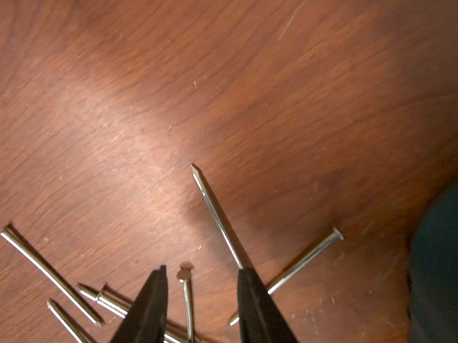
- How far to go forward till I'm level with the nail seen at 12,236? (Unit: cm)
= 3.3
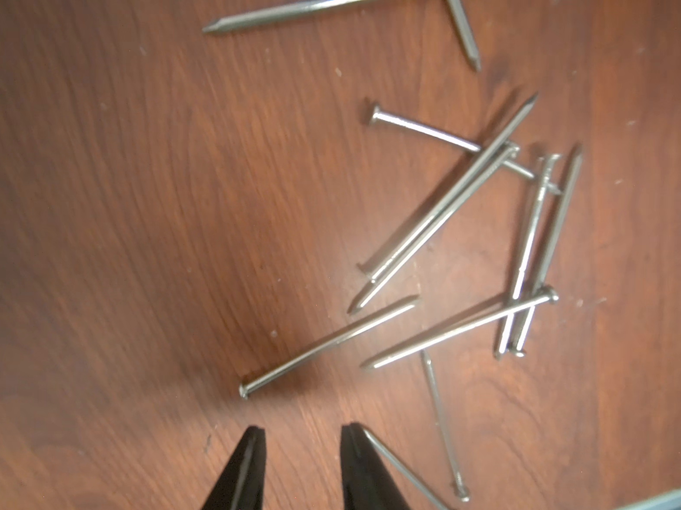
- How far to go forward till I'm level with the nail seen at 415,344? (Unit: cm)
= 2.8
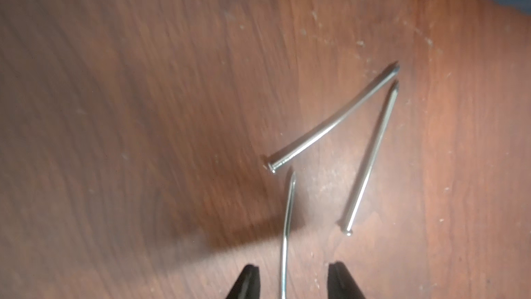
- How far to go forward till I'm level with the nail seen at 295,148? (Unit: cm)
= 3.0
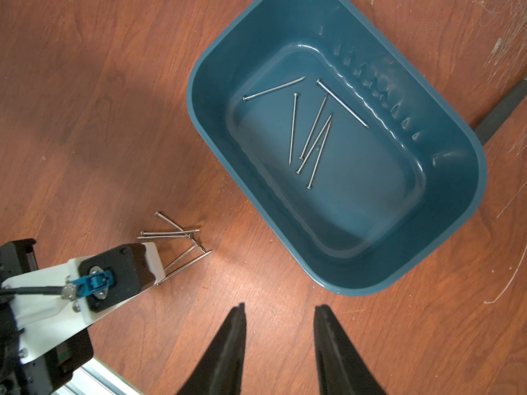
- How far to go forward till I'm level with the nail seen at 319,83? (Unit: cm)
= 20.3
